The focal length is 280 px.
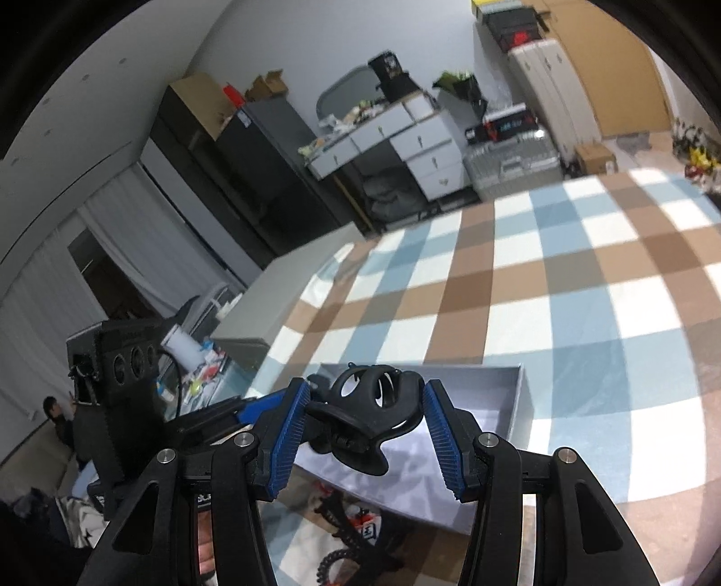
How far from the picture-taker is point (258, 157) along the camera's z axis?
1.737 metres

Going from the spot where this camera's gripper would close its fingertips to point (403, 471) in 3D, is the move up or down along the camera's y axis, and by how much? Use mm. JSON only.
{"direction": "down", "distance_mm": 89}

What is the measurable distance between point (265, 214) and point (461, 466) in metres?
2.617

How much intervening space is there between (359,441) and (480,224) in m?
0.390

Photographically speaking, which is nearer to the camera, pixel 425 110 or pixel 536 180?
pixel 536 180

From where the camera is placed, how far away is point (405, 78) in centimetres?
114.1

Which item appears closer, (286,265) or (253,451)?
(253,451)

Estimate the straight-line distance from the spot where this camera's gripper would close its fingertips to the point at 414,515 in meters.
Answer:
0.071

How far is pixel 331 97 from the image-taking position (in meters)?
1.589

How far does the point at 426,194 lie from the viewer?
5.299 ft

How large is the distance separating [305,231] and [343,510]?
2.218 m

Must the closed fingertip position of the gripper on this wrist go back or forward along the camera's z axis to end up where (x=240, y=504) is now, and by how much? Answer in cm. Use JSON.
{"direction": "back", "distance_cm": 8.2}

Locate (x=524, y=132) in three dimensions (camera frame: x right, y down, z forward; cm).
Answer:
(70.9, -81.8, 91.1)

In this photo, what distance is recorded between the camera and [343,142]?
150.0 cm

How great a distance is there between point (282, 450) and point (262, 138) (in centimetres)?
212.1

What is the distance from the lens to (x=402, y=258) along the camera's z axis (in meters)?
0.468

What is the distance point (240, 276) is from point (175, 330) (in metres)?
2.216

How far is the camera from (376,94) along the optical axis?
1484mm

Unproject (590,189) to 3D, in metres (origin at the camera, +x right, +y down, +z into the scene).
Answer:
(0.331, -0.183, 0.282)

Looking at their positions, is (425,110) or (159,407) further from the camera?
(425,110)

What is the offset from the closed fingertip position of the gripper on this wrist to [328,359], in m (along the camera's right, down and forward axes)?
(-0.056, 0.027, 0.251)

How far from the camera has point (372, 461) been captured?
0.377 feet

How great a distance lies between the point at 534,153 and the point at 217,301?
6.447 feet

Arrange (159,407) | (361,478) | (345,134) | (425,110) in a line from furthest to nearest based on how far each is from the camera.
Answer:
(345,134)
(425,110)
(361,478)
(159,407)

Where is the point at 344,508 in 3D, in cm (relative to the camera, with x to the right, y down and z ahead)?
(-2.0, 16.2, 18.8)

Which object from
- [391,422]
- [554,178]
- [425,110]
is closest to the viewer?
[391,422]

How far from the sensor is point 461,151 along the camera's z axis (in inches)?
51.68
